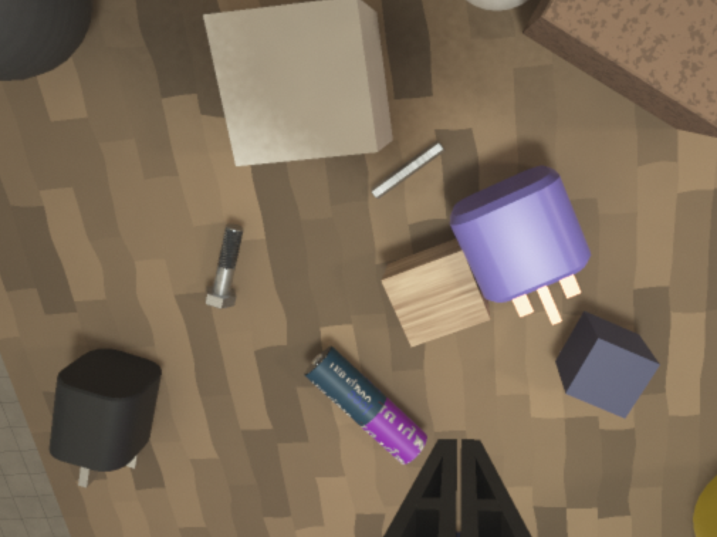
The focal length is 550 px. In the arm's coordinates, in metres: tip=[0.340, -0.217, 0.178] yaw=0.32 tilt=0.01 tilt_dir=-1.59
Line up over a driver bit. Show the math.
Driver bit: pixel (408, 169)
Going straight down, the gripper lands at: (461, 275)
Error right in the picture ≈ -0.023 m
Error up in the picture ≈ 0.040 m
Picture right, in the arm's axes = (cos(yaw), sin(yaw)) = (cos(0.32), sin(0.32)) = (0.949, 0.315)
Picture up, in the arm's axes = (-sin(yaw), cos(yaw)) = (-0.315, 0.949)
Move = error right · picture right + error up · picture up = -0.023 · (0.949, 0.315) + 0.040 · (-0.315, 0.949) = (-0.034, 0.031) m
Target = tip + move = (0.340, -0.217) + (-0.034, 0.031) = (0.306, -0.186) m
Length of the move = √((-0.034)² + 0.031²) = 0.046 m
Lined up to begin with (within 0.02 m)? 0.046 ≥ 0.02, so no
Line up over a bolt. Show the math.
Bolt: pixel (225, 270)
Going straight down, the gripper lands at: (461, 275)
Error right in the picture ≈ -0.105 m
Error up in the picture ≈ -0.003 m
Picture right, in the arm's axes = (cos(yaw), sin(yaw)) = (cos(0.32), sin(0.32)) = (0.949, 0.315)
Picture up, in the arm's axes = (-sin(yaw), cos(yaw)) = (-0.315, 0.949)
Move = error right · picture right + error up · picture up = -0.105 · (0.949, 0.315) + (-0.003) · (-0.315, 0.949) = (-0.099, -0.036) m
Target = tip + move = (0.340, -0.217) + (-0.099, -0.036) = (0.241, -0.253) m
Length of the move = √((-0.099)² + (-0.036)²) = 0.105 m
Lined up to begin with (within 0.02 m)? 0.105 ≥ 0.02, so no
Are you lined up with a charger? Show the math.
Charger: pixel (521, 239)
Going straight down, the gripper lands at: (461, 275)
Error right in the picture ≈ 0.022 m
Error up in the picture ≈ 0.020 m
Picture right, in the arm's axes = (cos(yaw), sin(yaw)) = (cos(0.32), sin(0.32)) = (0.949, 0.315)
Picture up, in the arm's axes = (-sin(yaw), cos(yaw)) = (-0.315, 0.949)
Move = error right · picture right + error up · picture up = 0.022 · (0.949, 0.315) + 0.020 · (-0.315, 0.949) = (0.015, 0.026) m
Target = tip + move = (0.340, -0.217) + (0.015, 0.026) = (0.355, -0.191) m
Length of the move = √(0.015² + 0.026²) = 0.030 m
Lined up (within 0.02 m)? 0.030 ≥ 0.02, so no
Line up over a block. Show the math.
Block: pixel (435, 293)
Going straight down, the gripper lands at: (461, 275)
Error right in the picture ≈ -0.011 m
Error up in the picture ≈ -0.008 m
Picture right, in the arm's axes = (cos(yaw), sin(yaw)) = (cos(0.32), sin(0.32)) = (0.949, 0.315)
Picture up, in the arm's axes = (-sin(yaw), cos(yaw)) = (-0.315, 0.949)
Move = error right · picture right + error up · picture up = -0.011 · (0.949, 0.315) + (-0.008) · (-0.315, 0.949) = (-0.008, -0.011) m
Target = tip + move = (0.340, -0.217) + (-0.008, -0.011) = (0.332, -0.228) m
Length of the move = √((-0.008)² + (-0.011)²) = 0.014 m
Lined up to begin with (within 0.02 m)? 0.014 < 0.02, so yes
